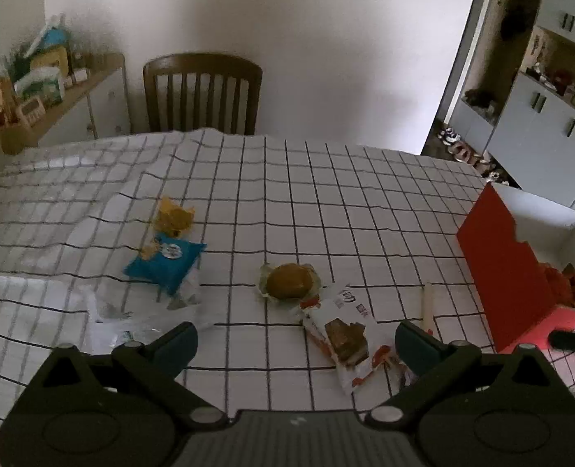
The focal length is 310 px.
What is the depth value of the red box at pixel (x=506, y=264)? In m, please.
I'd say 0.31m.
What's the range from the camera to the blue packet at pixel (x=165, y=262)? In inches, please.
I'd estimate 11in.
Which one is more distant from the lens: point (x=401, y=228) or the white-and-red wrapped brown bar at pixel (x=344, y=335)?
It's point (x=401, y=228).
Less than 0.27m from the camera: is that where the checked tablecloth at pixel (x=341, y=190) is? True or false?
false
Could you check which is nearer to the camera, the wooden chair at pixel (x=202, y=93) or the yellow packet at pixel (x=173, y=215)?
The nearer one is the yellow packet.
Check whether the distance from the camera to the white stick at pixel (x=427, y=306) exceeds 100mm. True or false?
true
